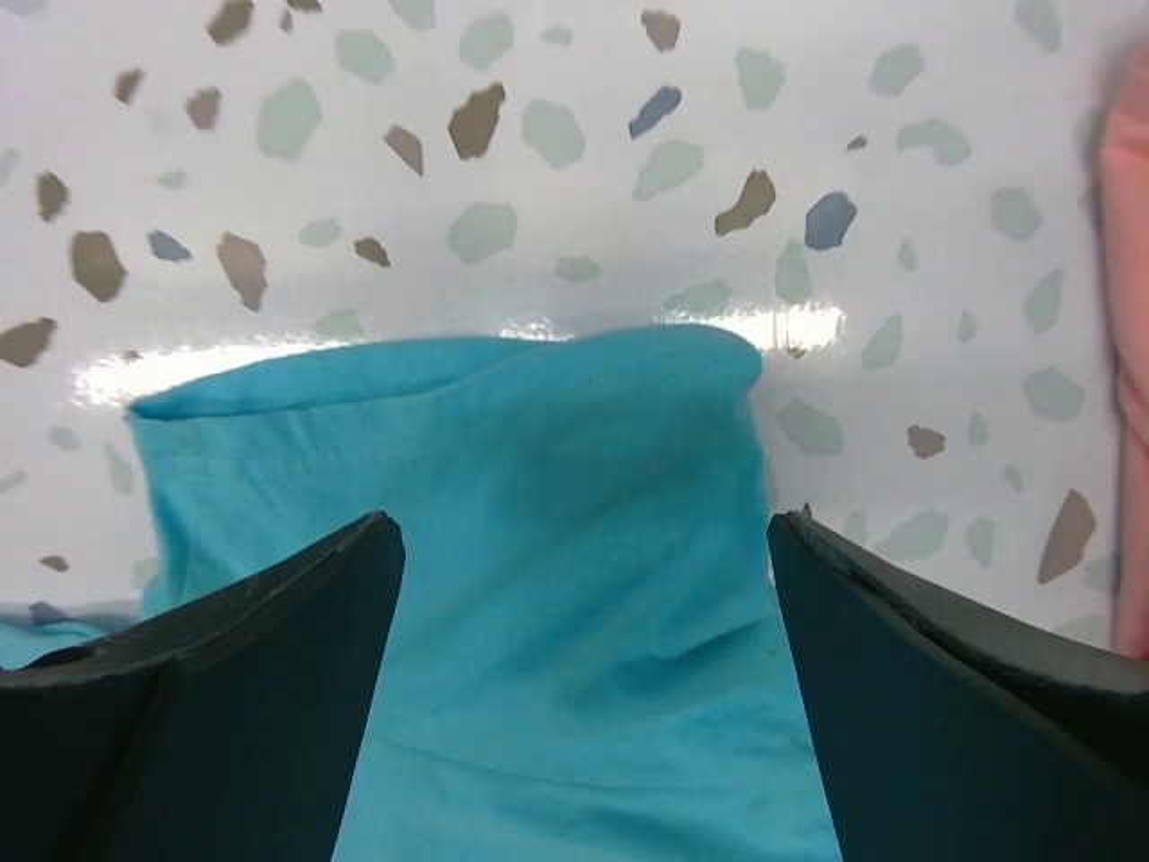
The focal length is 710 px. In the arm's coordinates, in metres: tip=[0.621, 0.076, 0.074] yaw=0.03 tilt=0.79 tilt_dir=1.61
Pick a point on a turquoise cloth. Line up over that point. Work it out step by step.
Turquoise cloth: pixel (587, 699)
Going straight down, the gripper lands at: (587, 492)
Gap right in the image ≈ 0.000 m
Gap up in the image ≈ -0.062 m
Image right, in the arm's axes = (cos(yaw), sin(yaw)) = (cos(0.03), sin(0.03)) = (1.000, 0.030)
Image up, in the arm's axes = (-sin(yaw), cos(yaw)) = (-0.030, 1.000)
Move = gap right × image right + gap up × image up = 0.000 × (1.000, 0.030) + (-0.062) × (-0.030, 1.000) = (0.002, -0.062) m
Target = tip + move = (0.621, 0.076) + (0.002, -0.062) = (0.623, 0.014) m
Length of the move = √(0.002² + (-0.062)²) = 0.062 m
Lined up before moving (within 0.02 m)? 0.062 ≥ 0.02, so no
